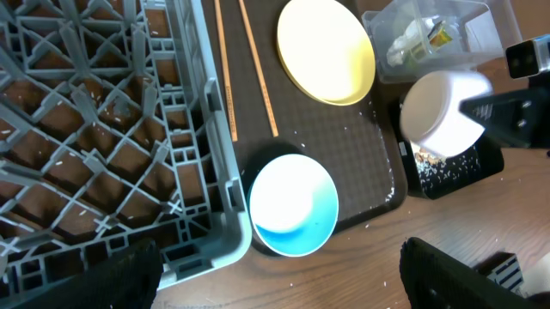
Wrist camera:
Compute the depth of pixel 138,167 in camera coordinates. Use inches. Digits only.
11.9
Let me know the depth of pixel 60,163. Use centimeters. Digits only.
27.3
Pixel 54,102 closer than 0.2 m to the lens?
no
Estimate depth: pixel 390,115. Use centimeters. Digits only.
48.9
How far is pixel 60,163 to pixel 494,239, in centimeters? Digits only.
74.9
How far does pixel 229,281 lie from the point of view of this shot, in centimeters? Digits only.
33.1
